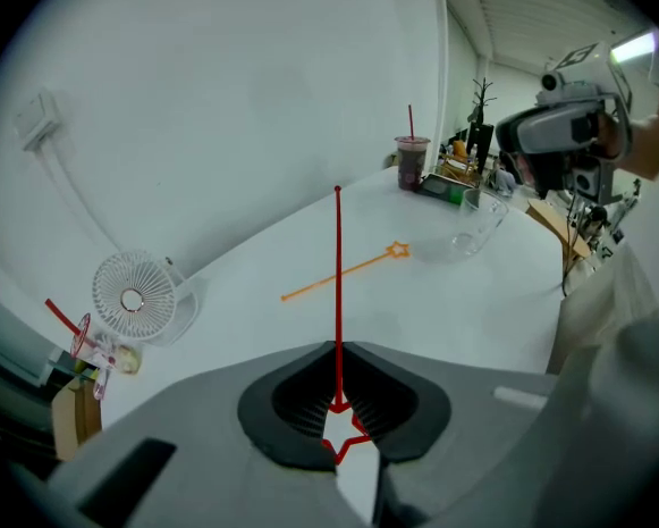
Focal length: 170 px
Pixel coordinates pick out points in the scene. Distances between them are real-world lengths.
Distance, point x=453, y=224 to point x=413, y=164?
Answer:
18.4 centimetres
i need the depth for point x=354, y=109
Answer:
48.9 centimetres
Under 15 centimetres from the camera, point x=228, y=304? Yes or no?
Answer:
no
